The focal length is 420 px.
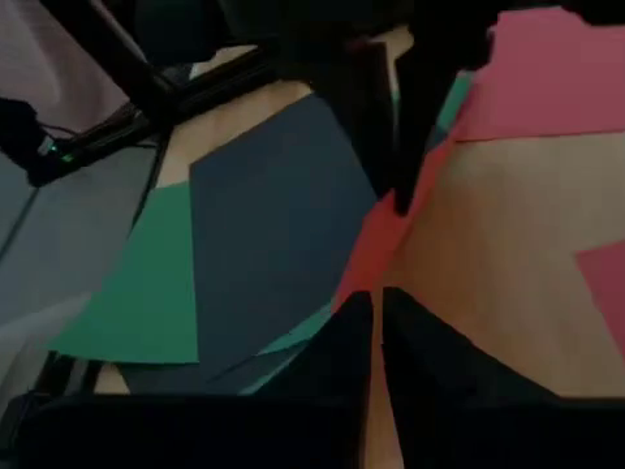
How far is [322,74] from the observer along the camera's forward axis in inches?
6.66

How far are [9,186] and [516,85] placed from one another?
286.9 centimetres

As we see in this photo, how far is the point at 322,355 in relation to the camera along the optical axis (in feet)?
0.228

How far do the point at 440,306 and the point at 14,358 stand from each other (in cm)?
58.5

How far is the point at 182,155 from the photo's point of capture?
0.566 m

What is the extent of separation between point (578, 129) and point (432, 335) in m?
0.324

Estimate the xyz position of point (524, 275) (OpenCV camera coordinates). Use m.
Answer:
(0.141, 0.027, 0.274)

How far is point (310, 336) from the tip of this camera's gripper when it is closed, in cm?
22.0

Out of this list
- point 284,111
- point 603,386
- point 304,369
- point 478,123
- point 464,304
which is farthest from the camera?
point 284,111

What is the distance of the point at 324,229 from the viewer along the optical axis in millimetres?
377

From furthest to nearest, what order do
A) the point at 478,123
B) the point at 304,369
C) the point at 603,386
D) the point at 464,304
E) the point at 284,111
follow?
the point at 284,111 > the point at 478,123 > the point at 464,304 > the point at 603,386 > the point at 304,369

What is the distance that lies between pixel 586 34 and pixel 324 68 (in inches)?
13.60

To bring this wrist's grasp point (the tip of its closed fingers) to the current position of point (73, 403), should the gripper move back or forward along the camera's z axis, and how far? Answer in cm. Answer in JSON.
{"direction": "back", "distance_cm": 7.4}

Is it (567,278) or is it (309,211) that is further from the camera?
(309,211)

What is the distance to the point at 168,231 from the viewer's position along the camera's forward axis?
48.0 centimetres

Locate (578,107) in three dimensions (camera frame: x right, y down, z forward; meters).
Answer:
(0.217, -0.104, 0.333)

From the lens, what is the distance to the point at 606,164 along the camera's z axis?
29.4 cm

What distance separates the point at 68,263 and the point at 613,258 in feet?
6.301

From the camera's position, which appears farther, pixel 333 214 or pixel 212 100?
pixel 212 100

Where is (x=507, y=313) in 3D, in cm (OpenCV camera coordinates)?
(12.5, 5.1, 26.5)

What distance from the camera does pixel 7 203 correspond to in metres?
2.371

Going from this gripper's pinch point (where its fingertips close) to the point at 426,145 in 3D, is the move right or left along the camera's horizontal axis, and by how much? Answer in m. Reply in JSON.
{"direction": "right", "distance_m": 0.034}

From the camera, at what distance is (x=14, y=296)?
5.893ft

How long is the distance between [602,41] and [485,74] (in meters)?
0.101

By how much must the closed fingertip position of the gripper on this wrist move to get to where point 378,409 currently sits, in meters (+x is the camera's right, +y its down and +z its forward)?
(0.027, 0.093, 0.158)

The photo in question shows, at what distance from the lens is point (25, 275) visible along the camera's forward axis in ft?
6.090

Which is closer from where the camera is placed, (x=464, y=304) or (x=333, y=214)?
(x=464, y=304)
